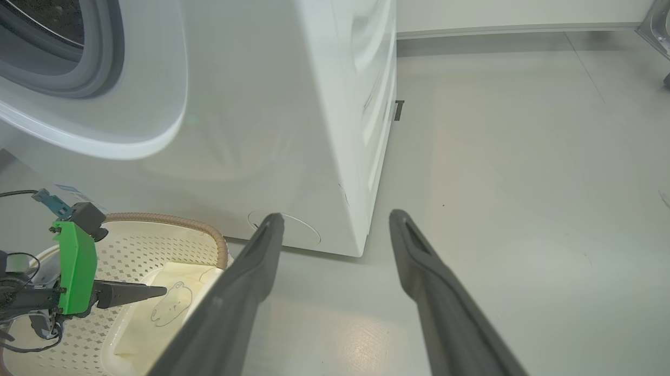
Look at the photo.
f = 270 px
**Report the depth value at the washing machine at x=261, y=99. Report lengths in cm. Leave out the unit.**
19.4

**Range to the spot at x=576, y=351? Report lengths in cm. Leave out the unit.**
30.6

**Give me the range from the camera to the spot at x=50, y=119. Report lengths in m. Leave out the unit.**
0.329

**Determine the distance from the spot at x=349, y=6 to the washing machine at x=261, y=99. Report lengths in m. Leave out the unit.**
0.103

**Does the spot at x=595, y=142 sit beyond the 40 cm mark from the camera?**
Yes

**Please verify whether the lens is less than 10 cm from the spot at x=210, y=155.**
No

